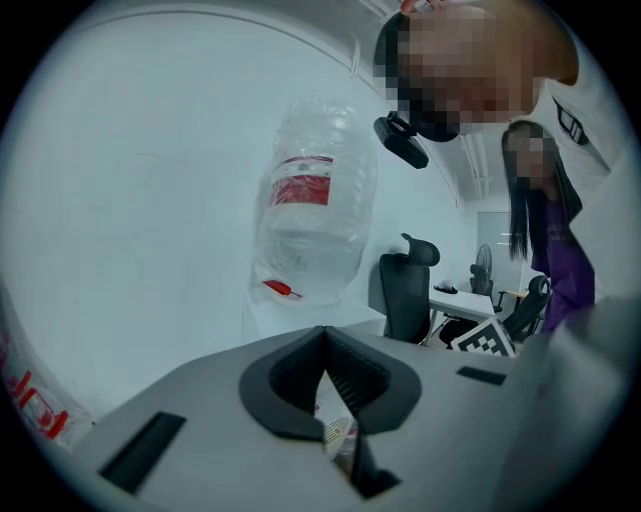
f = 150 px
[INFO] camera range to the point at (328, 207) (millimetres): 261
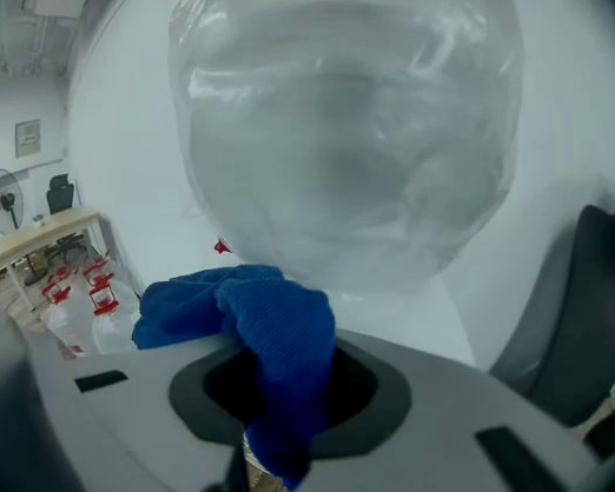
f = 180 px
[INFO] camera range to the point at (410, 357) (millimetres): 69
